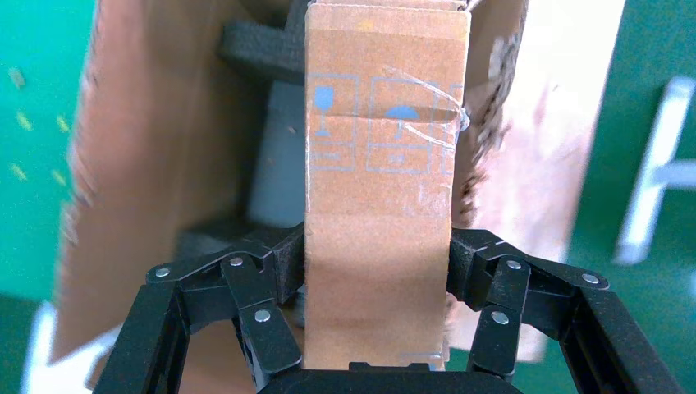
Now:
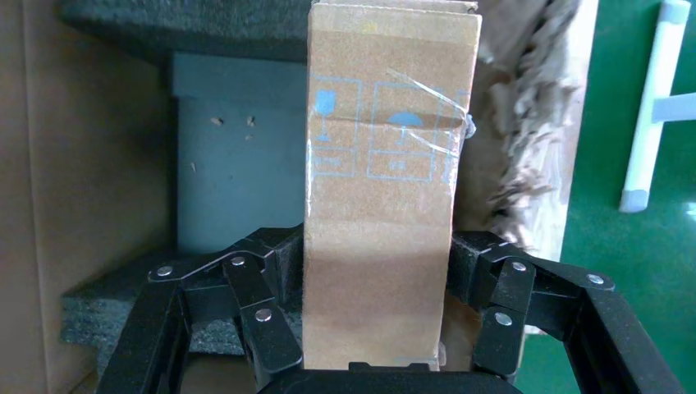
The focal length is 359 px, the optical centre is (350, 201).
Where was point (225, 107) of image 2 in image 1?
[300, 122]
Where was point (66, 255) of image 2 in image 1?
[189, 202]
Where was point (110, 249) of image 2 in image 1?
[208, 206]
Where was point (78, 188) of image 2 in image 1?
[203, 160]
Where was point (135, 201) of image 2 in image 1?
[227, 177]
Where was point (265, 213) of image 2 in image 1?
hidden
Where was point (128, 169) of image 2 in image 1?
[228, 154]
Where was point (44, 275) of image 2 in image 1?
[178, 211]
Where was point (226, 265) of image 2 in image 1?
on the gripper
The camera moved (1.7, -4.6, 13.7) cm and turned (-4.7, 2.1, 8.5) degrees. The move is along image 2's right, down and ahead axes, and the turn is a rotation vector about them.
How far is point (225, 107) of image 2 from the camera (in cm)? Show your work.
Same point in image 1: (300, 122)
Lens distortion: small
Without the rotation = (300, 122) rotated by (4.7, -2.1, -8.5) degrees = (272, 100)
Shift in x = 272 - 225 = 47 px
Pixels from centre = 272 - 350 = -78 px
Depth = (focal length · move right - pixels from centre · move ahead) / shift = (359 · 1.7 - (-78) · 13.7) / 47 = (610.3 - (-1068.6)) / 47 = 1678.9 / 47 = 35.7 cm
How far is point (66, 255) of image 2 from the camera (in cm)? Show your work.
Same point in image 1: (189, 202)
Lens distortion: small
Without the rotation = (189, 202) rotated by (4.7, -2.1, -8.5) degrees = (173, 198)
Shift in x = 173 - 66 = 107 px
Pixels from centre = 173 - 350 = -177 px
Depth = (focal length · move right - pixels from centre · move ahead) / shift = (359 · 1.7 - (-177) · 13.7) / 107 = (610.3 - (-2424.9)) / 107 = 3035.2 / 107 = 28.4 cm
